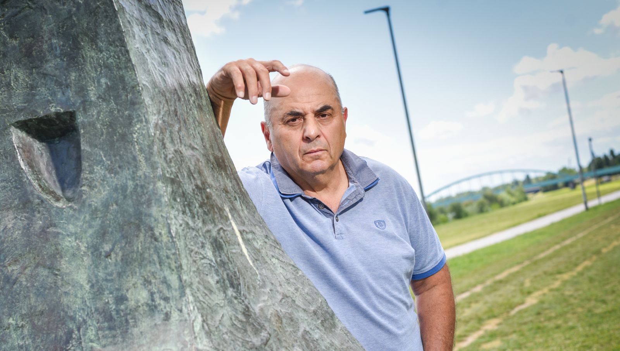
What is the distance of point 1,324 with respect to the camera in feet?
4.24

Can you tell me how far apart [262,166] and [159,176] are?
1.34m

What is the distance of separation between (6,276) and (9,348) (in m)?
0.18

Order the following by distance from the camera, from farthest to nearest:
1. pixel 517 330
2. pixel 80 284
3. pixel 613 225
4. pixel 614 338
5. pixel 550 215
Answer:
pixel 550 215
pixel 613 225
pixel 517 330
pixel 614 338
pixel 80 284

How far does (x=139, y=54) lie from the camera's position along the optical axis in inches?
49.7

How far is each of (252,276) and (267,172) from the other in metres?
1.18

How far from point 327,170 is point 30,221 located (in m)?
1.23

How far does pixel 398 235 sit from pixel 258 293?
103 centimetres

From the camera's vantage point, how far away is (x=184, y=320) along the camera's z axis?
116 cm

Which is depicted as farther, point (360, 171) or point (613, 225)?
point (613, 225)

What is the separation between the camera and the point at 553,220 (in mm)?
30391

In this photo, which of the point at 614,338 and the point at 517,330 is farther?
the point at 517,330

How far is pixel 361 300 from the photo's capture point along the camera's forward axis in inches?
81.2

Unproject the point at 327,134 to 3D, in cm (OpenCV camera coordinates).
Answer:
(7, -18, 216)

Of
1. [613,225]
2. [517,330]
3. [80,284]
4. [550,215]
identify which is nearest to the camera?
[80,284]

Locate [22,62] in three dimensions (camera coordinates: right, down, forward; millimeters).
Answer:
(-742, -291, 1290)

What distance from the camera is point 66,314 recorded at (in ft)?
4.09

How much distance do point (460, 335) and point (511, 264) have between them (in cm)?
812

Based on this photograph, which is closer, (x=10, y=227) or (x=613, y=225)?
(x=10, y=227)

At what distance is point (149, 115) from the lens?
1.23 meters

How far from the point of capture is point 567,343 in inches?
286

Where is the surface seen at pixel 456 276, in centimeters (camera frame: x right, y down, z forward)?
(462, 317, 1577)

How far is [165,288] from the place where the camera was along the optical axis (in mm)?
1178
